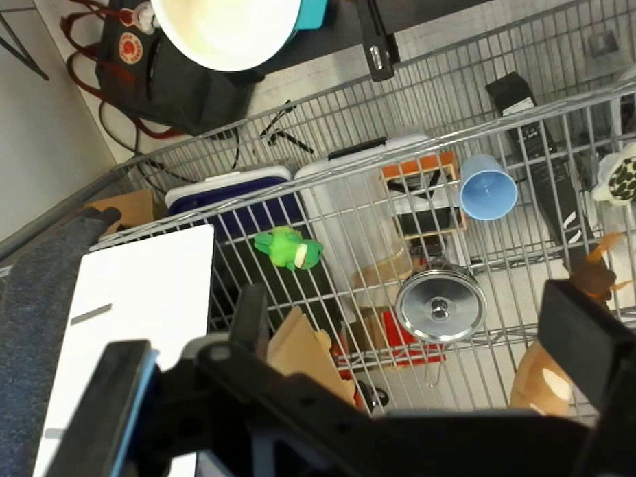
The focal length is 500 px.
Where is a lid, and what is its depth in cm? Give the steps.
Pixel: (422, 309)
Edge pixels: (395, 306), (485, 303)
Apparent size = sqrt((485 - 395)^2 + (306 - 303)^2) = 90 px
Physical size ≈ 10.1 cm
Depth = focal length * physical size / apparent size = 500 * 10.1 / 90 = 56.1 cm
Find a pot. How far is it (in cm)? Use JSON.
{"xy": [445, 265], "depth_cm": 56.7}
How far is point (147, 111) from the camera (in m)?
1.225
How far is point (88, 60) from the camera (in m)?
1.298
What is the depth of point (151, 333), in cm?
57.7
